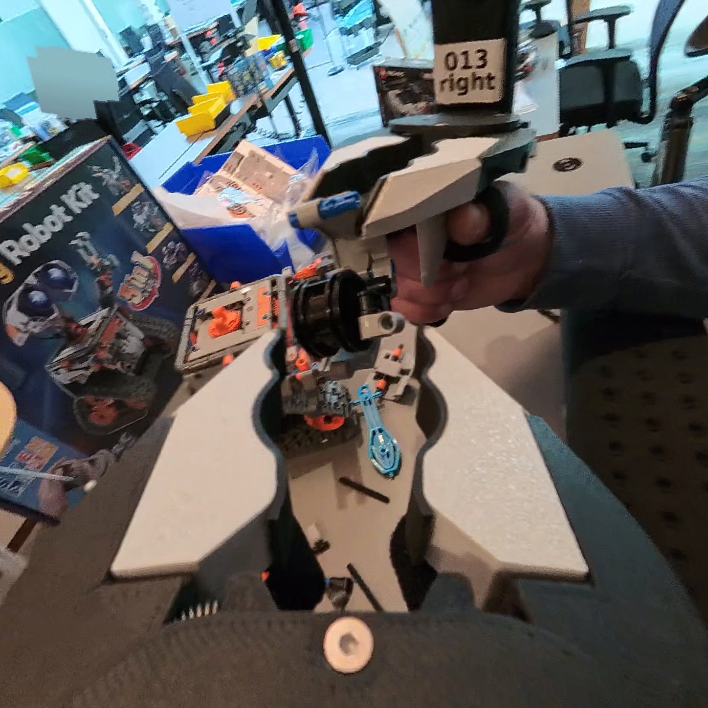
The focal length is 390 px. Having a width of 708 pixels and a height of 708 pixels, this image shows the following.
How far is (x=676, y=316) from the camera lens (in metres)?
0.31

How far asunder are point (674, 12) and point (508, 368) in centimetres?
212.8

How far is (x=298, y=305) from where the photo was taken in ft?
0.47

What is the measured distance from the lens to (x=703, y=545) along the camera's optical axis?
21.7cm

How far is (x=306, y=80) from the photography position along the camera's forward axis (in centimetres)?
144.8

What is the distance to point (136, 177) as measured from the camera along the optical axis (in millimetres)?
423

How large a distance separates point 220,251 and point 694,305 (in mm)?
497

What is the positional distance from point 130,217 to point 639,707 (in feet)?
1.62

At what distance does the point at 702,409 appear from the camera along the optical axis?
0.870 feet

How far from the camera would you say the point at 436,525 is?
67 mm

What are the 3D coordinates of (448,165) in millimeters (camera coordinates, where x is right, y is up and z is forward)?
(37, 73, 157)

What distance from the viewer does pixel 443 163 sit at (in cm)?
15.8

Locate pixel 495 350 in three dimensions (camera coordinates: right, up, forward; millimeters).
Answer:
(133, 3, 372)

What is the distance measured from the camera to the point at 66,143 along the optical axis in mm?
2944

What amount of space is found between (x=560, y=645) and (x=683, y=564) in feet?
0.79

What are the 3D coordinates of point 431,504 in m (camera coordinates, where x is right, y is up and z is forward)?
(0.014, -0.027, 0.070)

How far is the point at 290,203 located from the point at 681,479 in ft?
1.46

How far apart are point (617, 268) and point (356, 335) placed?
0.23 m
